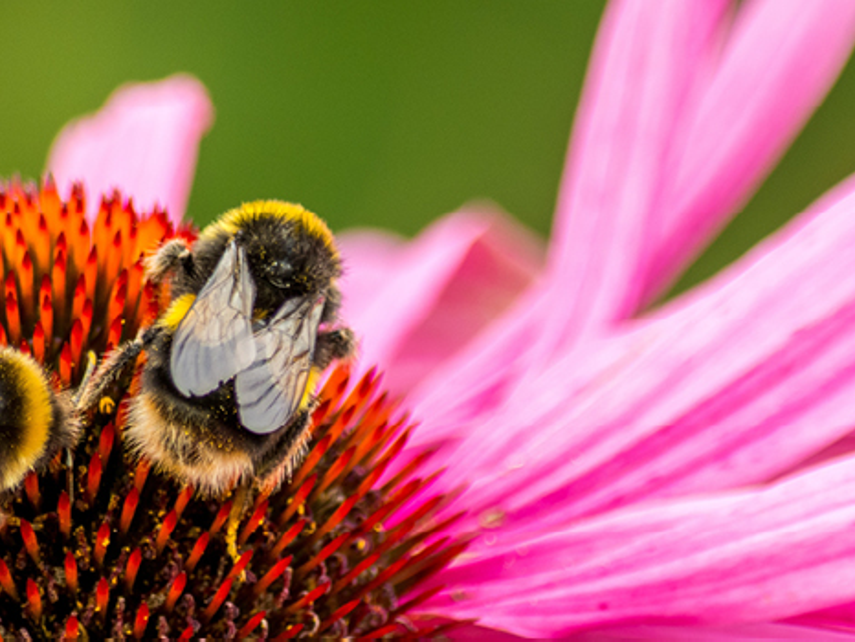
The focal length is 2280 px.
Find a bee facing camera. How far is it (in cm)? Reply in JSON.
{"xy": [233, 351], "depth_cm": 9.9}
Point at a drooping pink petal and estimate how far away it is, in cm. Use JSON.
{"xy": [802, 318], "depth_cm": 11.1}
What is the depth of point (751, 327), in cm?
11.3
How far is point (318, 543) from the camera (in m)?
0.109
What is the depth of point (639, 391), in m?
0.116
